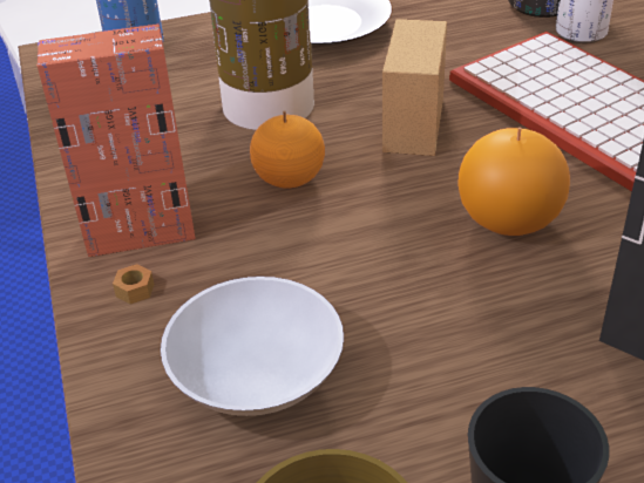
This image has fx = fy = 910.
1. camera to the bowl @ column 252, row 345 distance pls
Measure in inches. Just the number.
24.8
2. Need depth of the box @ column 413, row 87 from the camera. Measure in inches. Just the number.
29.9
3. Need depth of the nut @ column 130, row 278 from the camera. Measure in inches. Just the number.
26.9
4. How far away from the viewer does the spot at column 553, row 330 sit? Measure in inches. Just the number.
25.0
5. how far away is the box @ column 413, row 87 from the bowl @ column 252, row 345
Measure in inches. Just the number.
10.6
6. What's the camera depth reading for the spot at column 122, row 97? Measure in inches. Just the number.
24.9
